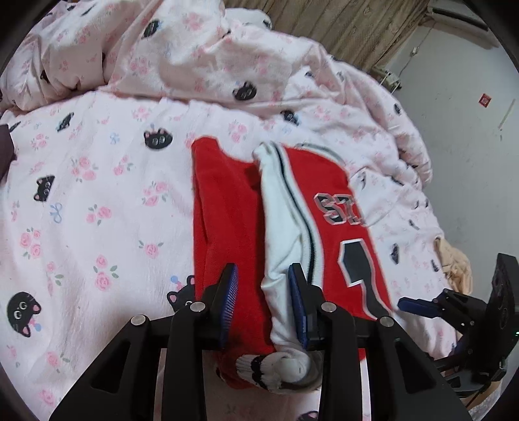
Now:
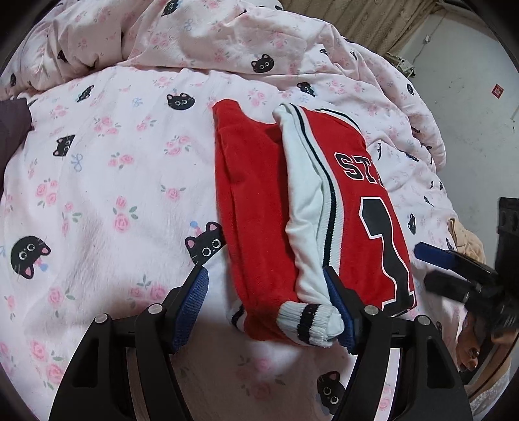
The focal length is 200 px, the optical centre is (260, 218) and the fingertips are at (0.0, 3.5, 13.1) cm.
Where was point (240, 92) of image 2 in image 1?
[220, 126]
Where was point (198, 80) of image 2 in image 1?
[177, 112]
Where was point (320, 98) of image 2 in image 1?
[304, 127]
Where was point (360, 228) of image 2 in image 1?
[339, 276]
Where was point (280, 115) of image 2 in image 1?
[259, 158]
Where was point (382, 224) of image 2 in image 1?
[363, 269]
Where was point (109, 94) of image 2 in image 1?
[87, 127]
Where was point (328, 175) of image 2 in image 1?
[308, 222]
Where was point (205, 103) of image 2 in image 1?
[183, 141]
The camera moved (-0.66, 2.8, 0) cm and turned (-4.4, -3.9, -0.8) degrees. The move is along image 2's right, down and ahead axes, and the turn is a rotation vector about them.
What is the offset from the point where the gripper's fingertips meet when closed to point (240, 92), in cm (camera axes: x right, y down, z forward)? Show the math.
In image 1: (220, 126)
Lens distortion: too large to triangulate
Depth ≈ 20.2 cm
Right of the camera ≈ -2.4 cm
Down from the camera ≈ -15.1 cm
Offset = (right, down, depth) - fingertips = (-2.4, -15.1, 20.2) - (0.0, 3.5, 13.1) = (-2.4, -18.6, 7.1) cm
Would the fingertips close on that exact spot? no
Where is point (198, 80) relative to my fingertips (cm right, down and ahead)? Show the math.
In image 1: (177, 112)
Lens distortion: too large to triangulate
Depth ≈ 19.0 cm
Right of the camera ≈ -7.5 cm
Down from the camera ≈ -16.8 cm
Offset = (right, down, depth) - fingertips = (-7.5, -16.8, 19.0) - (0.0, 3.5, 13.1) = (-7.5, -20.3, 5.9) cm
Would the fingertips close on that exact spot? no
